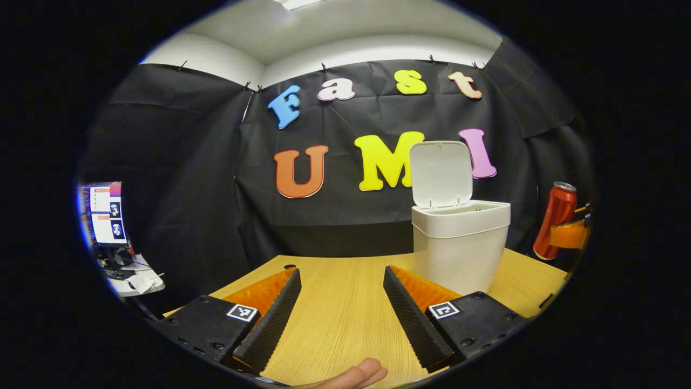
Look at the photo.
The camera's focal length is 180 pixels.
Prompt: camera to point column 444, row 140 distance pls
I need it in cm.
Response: 68.0 cm

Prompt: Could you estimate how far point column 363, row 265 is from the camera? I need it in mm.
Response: 607 mm

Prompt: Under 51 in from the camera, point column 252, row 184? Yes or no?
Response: yes

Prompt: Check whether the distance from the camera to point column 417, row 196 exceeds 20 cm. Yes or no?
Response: yes

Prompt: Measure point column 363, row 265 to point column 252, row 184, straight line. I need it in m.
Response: 0.685 m

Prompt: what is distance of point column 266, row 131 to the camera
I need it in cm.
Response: 82.6 cm

